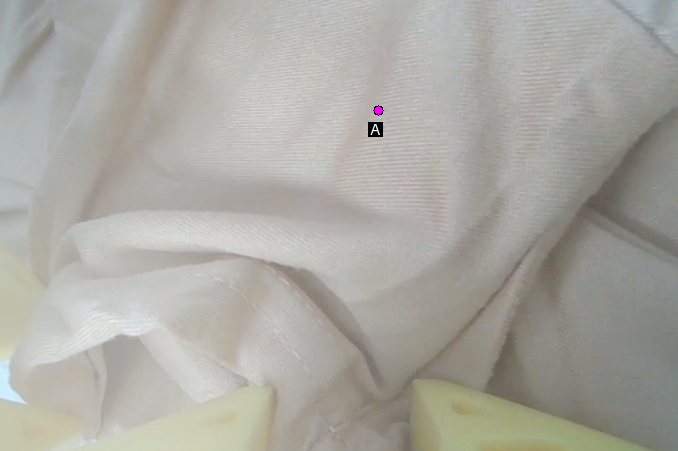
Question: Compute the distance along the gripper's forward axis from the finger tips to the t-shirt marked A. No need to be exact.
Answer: Along where the gripper points, the separation between its tips and the t-shirt marked A is 2 cm.

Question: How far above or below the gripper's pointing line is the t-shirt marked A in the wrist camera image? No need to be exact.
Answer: The tool-frame vertical offset from the gripper line to the t-shirt marked A comes out to 4 cm up.

